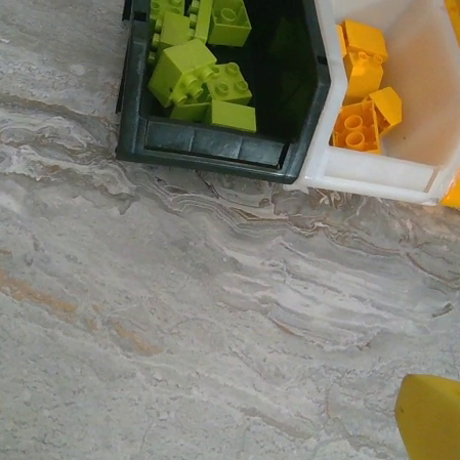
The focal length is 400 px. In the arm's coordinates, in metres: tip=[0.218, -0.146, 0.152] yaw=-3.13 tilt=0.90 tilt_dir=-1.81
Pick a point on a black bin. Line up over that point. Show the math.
Black bin: at (282, 60)
Where the gripper would land: (117, 412)
Offset right in the image ≈ 0.092 m
Offset up in the image ≈ 0.231 m
Image right, in the arm's axes = (cos(yaw), sin(yaw)) = (cos(-3.13), sin(-3.13)) = (-1.000, -0.012)
Image up, in the arm's axes = (-sin(yaw), cos(yaw)) = (0.012, -1.000)
Move = offset right · image right + offset up · image up = 0.092 · (-1.000, -0.012) + 0.231 · (0.012, -1.000) = (-0.089, -0.232) m
New position = tip + move = (0.218, -0.146) + (-0.089, -0.232) = (0.129, -0.378) m
Length of the move = √((-0.089)² + (-0.232)²) = 0.248 m
Lined up before the move (within 0.02 m)? 0.248 ≥ 0.02, so no
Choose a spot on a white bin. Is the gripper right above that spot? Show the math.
White bin: at (416, 168)
Where the gripper would land: (117, 412)
Offset right in the image ≈ 0.194 m
Offset up in the image ≈ 0.163 m
Image right, in the arm's axes = (cos(yaw), sin(yaw)) = (cos(-3.13), sin(-3.13)) = (-1.000, -0.012)
Image up, in the arm's axes = (-sin(yaw), cos(yaw)) = (0.012, -1.000)
Move = offset right · image right + offset up · image up = 0.194 · (-1.000, -0.012) + 0.163 · (0.012, -1.000) = (-0.192, -0.165) m
New position = tip + move = (0.218, -0.146) + (-0.192, -0.165) = (0.026, -0.311) m
Length of the move = √((-0.192)² + (-0.165)²) = 0.253 m
Lined up (within 0.02 m)? 0.253 ≥ 0.02, so no
